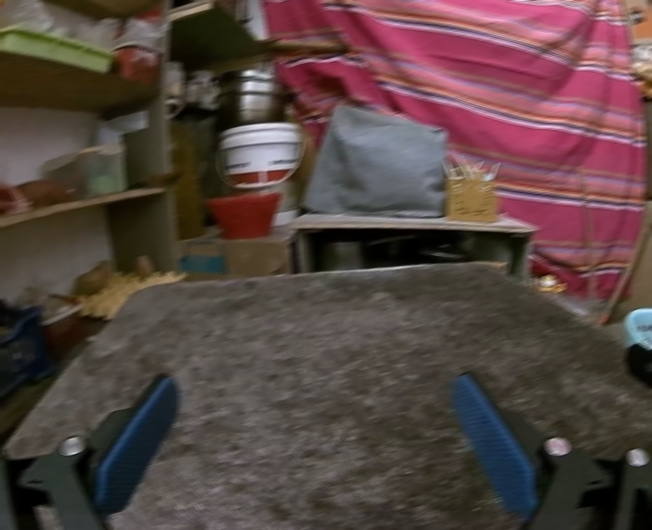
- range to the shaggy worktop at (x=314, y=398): 11.6 inches
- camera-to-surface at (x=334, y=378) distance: 12.9 inches
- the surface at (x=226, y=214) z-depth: 38.0 inches
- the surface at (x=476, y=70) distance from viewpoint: 44.8 inches
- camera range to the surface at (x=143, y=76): 27.9 inches
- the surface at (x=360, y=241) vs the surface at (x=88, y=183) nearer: the surface at (x=88, y=183)
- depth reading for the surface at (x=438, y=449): 8.6 inches
